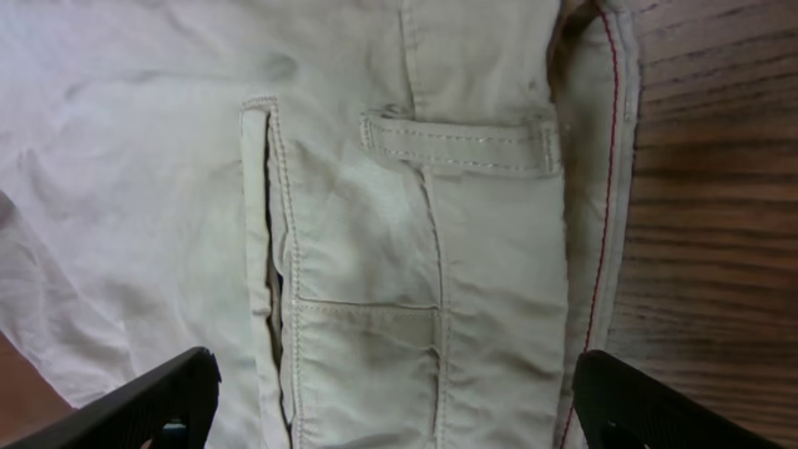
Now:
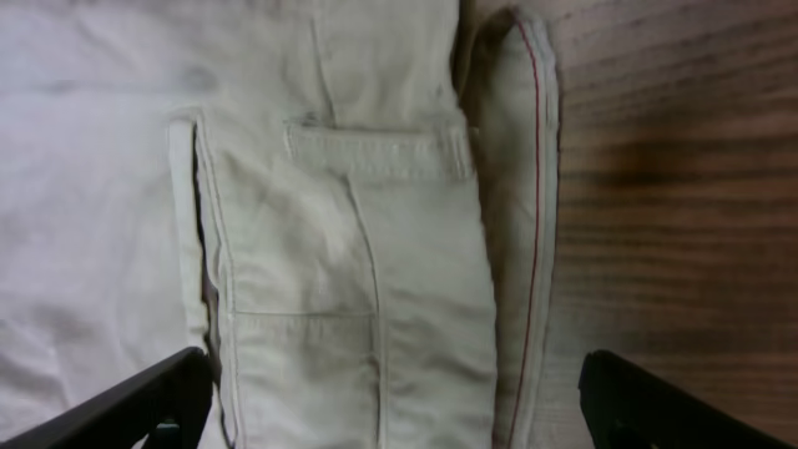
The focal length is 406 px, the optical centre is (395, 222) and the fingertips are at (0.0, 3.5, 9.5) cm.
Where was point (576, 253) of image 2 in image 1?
[644, 254]
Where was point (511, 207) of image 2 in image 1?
[580, 204]
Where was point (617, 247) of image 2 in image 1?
[691, 249]
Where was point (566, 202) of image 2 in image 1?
[638, 201]
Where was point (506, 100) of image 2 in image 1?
[583, 94]
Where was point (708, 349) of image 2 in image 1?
[791, 362]
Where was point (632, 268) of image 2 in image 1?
[706, 272]
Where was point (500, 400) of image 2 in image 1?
[561, 401]
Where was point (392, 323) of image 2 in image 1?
[455, 317]
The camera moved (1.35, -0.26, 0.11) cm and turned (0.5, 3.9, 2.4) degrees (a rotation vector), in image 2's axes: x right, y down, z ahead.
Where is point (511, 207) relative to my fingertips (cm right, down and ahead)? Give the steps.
Same point in image 1: (580, 204)
Lens distortion: small
Corrected for the turn = (580, 204) rotated by (-0.5, -3.9, -2.4) degrees = (547, 201)
Parallax in x = 547 - 511 = 36 px
Pixels from centre = 547 - 395 = 152 px
Depth = (focal length * move right - pixels from centre * move ahead) / parallax = (406 * 1.35 - 152 * 0.11) / 36 = (548.1 - 16.72) / 36 = 531.38 / 36 = 14.8 cm
Right of the camera = (x - centre x) * depth / focal length = (511 - 395) * 14.8 / 406 = 4.2 cm
Down from the camera = (y - centre y) * depth / focal length = (207 - 222) * 14.8 / 406 = -0.5 cm
From the fingertips = (right, down, depth) - fingertips = (4.2, -0.5, 14.8) - (0.0, 3.5, 9.5) = (4.2, -4.0, 5.3) cm
If I closed now, would that point be between the fingertips? no
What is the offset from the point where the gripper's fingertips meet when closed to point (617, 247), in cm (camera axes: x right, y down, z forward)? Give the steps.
Same point in image 1: (691, 249)
Lens distortion: small
Corrected for the turn = (691, 249) rotated by (-0.5, -3.9, -2.4) degrees = (652, 240)
Parallax in x = 652 - 617 = 35 px
Pixels from centre = 652 - 395 = 257 px
Depth = (focal length * move right - pixels from centre * move ahead) / parallax = (406 * 1.35 - 257 * 0.11) / 35 = (548.1 - 28.27) / 35 = 519.83 / 35 = 14.9 cm
Right of the camera = (x - centre x) * depth / focal length = (617 - 395) * 14.9 / 406 = 8.1 cm
Down from the camera = (y - centre y) * depth / focal length = (247 - 222) * 14.9 / 406 = 0.9 cm
From the fingertips = (right, down, depth) - fingertips = (8.1, 0.9, 14.9) - (0.0, 3.5, 9.5) = (8.1, -2.6, 5.4) cm
If I closed now, would that point be between the fingertips? no
